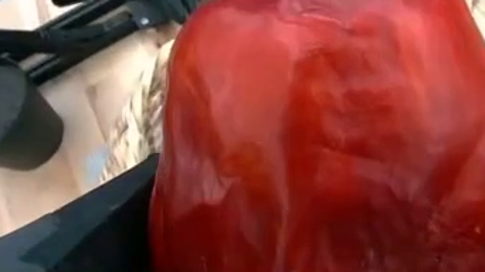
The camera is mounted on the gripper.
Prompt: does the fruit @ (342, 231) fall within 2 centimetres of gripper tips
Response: Nope.

